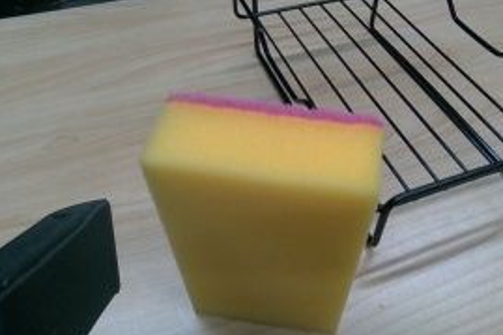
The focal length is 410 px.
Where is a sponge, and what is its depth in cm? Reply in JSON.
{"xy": [262, 169], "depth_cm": 11.3}
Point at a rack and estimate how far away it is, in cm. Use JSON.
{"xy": [350, 55], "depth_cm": 33.3}
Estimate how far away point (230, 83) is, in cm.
30.9
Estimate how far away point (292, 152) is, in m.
0.116
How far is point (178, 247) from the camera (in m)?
0.147
